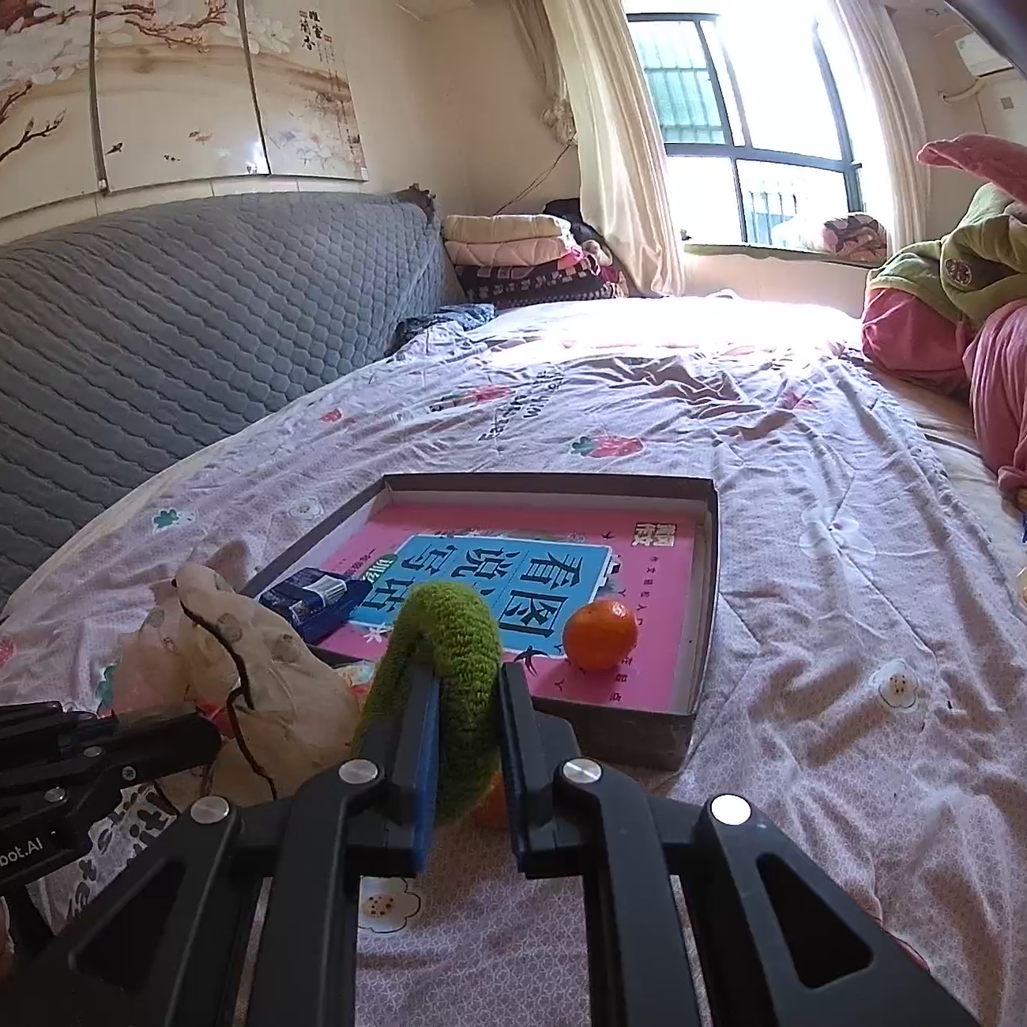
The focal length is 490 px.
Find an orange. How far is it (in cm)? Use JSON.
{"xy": [599, 634], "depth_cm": 22.3}
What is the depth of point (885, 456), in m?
0.349
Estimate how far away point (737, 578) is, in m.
0.281
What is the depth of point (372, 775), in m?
0.078
